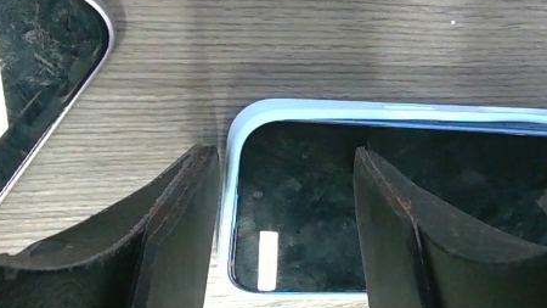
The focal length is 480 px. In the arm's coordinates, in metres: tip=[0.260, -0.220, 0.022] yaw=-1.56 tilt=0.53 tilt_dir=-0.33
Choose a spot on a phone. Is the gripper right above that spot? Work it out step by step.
Phone: at (6, 38)
Where the gripper would land: (284, 159)
Gap right in the picture ~ -0.074 m
Gap up in the picture ~ 0.042 m
Picture right, in the arm's axes = (cos(yaw), sin(yaw)) = (cos(-1.56), sin(-1.56)) = (0.011, -1.000)
Picture up, in the arm's axes = (-sin(yaw), cos(yaw)) = (1.000, 0.011)
Move = gap right * picture right + gap up * picture up = -0.074 * (0.011, -1.000) + 0.042 * (1.000, 0.011) = (0.041, 0.074) m
New position = tip + move = (0.260, -0.220) + (0.041, 0.074) = (0.301, -0.146) m
Distance to move = sqrt(0.041**2 + 0.074**2) = 0.085 m
Lined up (within 0.02 m)? 0.085 >= 0.02, so no
